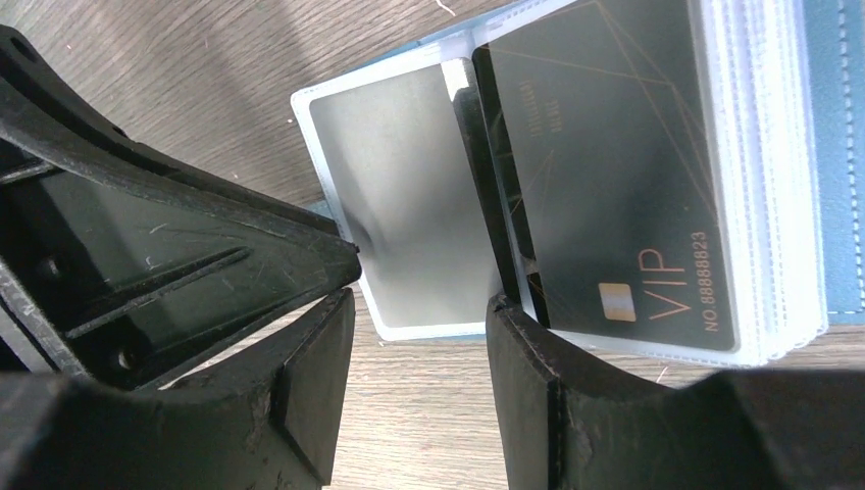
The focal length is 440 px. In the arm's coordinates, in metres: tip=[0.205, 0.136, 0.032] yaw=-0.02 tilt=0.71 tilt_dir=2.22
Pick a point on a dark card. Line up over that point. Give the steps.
Dark card: at (587, 77)
Going straight down, the gripper lands at: (426, 297)
Gap right in the image ≈ 0.049 m
Gap up in the image ≈ 0.071 m
Image right, in the arm's axes = (cos(yaw), sin(yaw)) = (cos(-0.02), sin(-0.02)) = (1.000, -0.020)
Image up, in the arm's axes = (-sin(yaw), cos(yaw)) = (0.020, 1.000)
Move = gap right × image right + gap up × image up = 0.049 × (1.000, -0.020) + 0.071 × (0.020, 1.000) = (0.050, 0.070) m
New position = tip + move = (0.205, 0.136) + (0.050, 0.070) = (0.255, 0.206) m
Distance to move = √(0.050² + 0.070²) = 0.086 m
Lined up before the move (within 0.02 m)? 0.086 ≥ 0.02, so no
